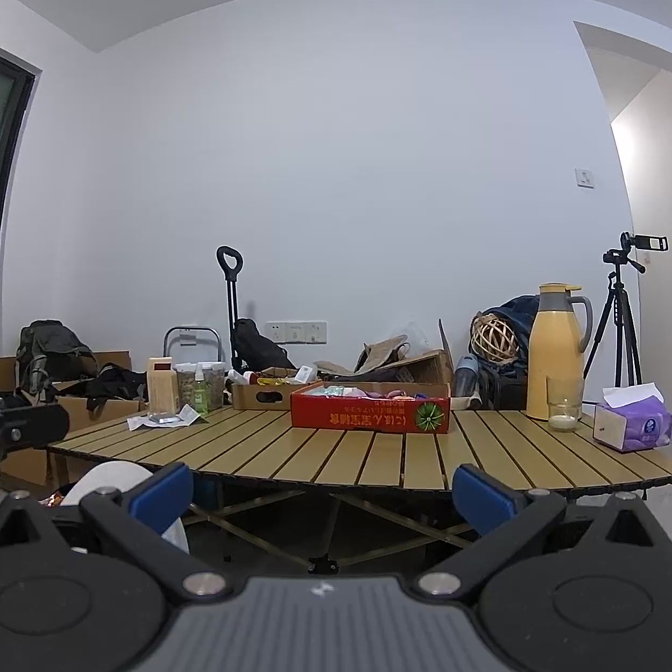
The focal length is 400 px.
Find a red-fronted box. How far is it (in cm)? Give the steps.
Location: (309, 410)
Edges: (291, 406), (449, 408)
Span in the image = sqrt((449 - 291)**2 + (408 - 406)**2) = 158 px
True span ~ 31.7 cm
Depth = focal length * true span / span in the image = 400 * 31.7 / 158 = 80.3 cm
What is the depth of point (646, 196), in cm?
190.3
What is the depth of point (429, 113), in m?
1.414
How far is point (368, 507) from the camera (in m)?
0.565
